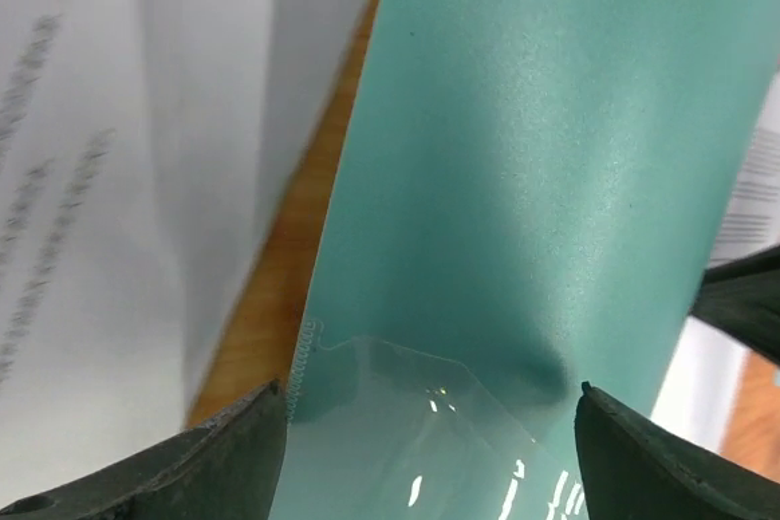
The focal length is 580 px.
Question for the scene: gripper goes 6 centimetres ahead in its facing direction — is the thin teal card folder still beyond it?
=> no
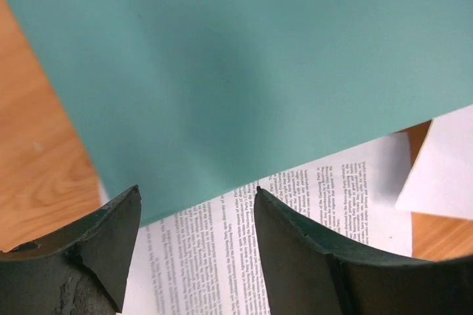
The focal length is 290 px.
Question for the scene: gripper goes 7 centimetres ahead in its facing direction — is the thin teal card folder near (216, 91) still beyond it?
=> yes
